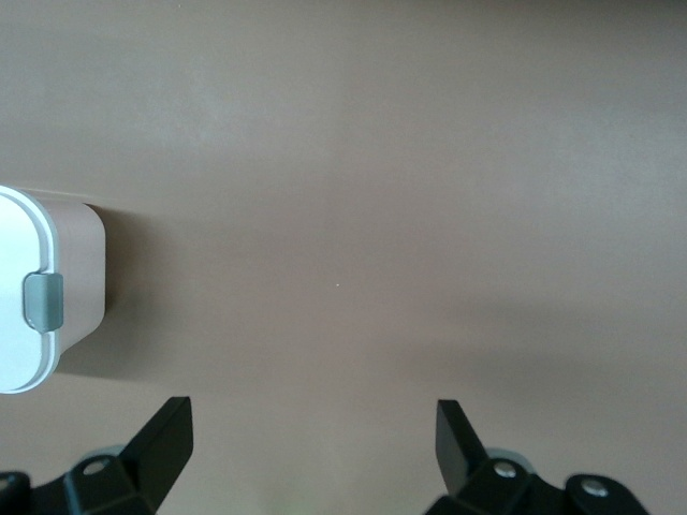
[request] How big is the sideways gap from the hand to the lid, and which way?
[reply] 315 millimeters left
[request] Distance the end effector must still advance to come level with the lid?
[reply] 270 millimeters
